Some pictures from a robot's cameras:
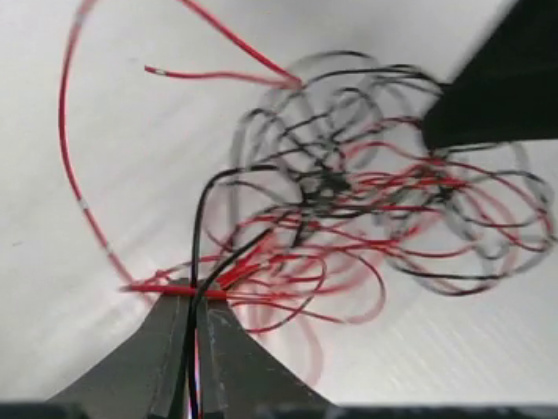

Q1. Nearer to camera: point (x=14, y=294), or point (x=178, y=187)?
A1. Point (x=14, y=294).

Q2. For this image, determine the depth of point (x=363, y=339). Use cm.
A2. 26.9cm from the camera.

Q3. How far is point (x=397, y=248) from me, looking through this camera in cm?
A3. Around 28.9cm.

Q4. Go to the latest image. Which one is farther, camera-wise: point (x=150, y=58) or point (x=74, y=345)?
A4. Point (x=150, y=58) is further away.

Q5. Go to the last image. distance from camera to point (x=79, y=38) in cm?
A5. It's about 26.6cm away.

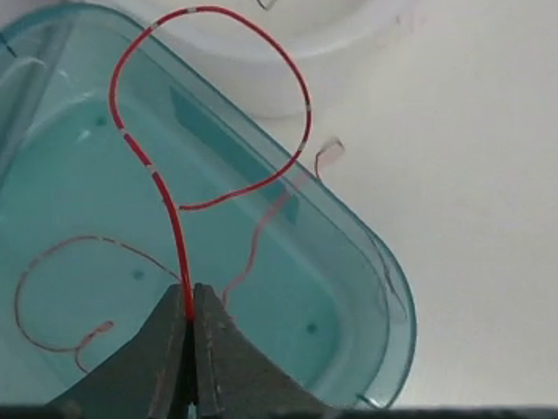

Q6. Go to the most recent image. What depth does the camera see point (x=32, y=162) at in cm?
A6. It's about 49.0cm away.

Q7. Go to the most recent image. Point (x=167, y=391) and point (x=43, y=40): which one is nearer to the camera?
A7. It looks like point (x=167, y=391) is nearer.

